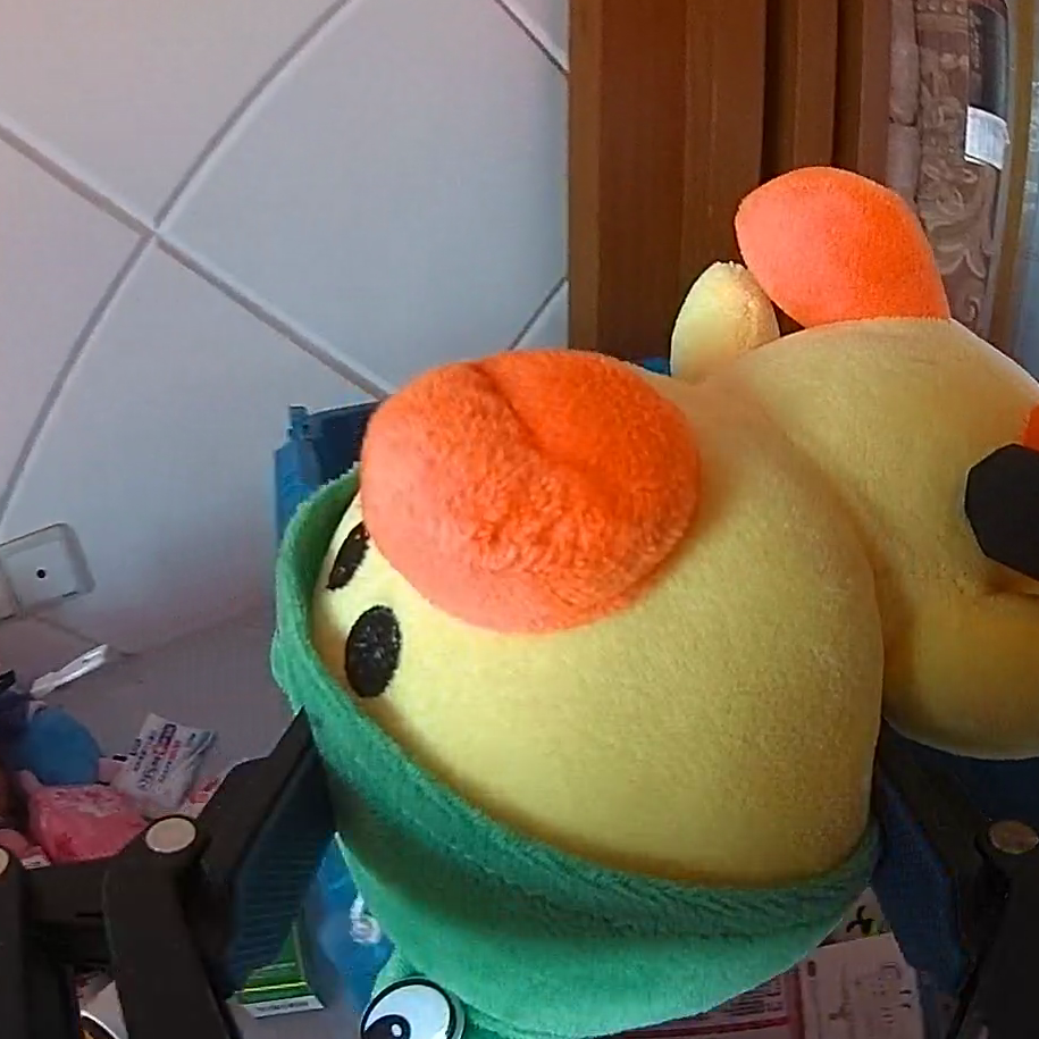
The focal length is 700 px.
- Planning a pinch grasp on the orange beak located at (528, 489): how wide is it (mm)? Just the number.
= 43
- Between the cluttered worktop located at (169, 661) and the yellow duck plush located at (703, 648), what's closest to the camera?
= yellow duck plush
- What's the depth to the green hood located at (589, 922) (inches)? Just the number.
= 3.0
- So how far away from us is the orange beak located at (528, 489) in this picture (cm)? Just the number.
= 7.8
